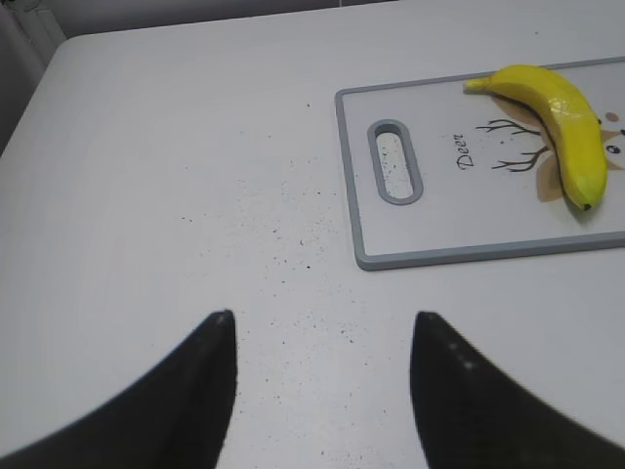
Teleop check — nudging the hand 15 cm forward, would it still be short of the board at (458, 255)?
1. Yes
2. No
1.
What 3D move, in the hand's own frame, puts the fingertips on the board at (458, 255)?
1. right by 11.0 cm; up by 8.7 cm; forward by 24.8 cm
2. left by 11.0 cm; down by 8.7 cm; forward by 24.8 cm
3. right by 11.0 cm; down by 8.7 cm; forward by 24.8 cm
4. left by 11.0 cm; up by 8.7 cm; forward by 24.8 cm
3.
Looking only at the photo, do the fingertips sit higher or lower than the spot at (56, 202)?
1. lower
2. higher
1.
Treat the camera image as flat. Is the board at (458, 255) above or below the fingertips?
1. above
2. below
1.
